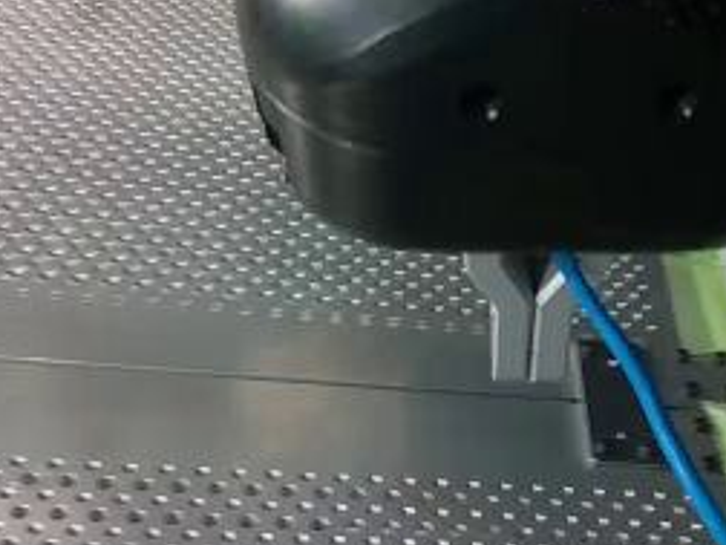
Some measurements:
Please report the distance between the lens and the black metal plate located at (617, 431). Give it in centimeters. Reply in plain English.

The camera sees the black metal plate located at (617, 431) at a depth of 57.5 centimeters.

